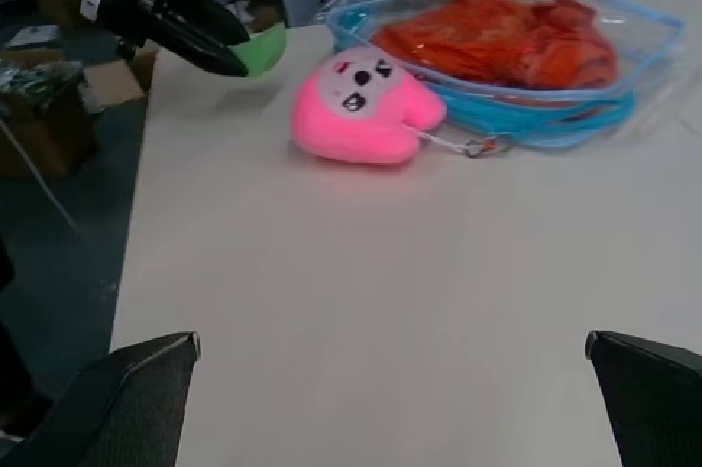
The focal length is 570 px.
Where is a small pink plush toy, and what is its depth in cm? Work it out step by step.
Pixel: (362, 107)
Edge pixels: (312, 74), (411, 156)
Apparent span = √((411 − 312)² + (156 − 74)²) = 129 px
True span ≈ 8.5 cm
Distance from the camera = focal length × true span / apparent span = 570 × 8.5 / 129 = 37.6 cm
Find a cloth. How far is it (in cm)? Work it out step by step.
Pixel: (488, 38)
Edge pixels: (392, 23), (614, 49)
Apparent span = √((614 − 392)² + (49 − 23)²) = 224 px
True span ≈ 17.6 cm
Distance from the camera = focal length × true span / apparent span = 570 × 17.6 / 224 = 44.8 cm
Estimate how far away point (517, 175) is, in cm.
38.0
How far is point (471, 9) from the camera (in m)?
0.478
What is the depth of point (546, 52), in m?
0.417
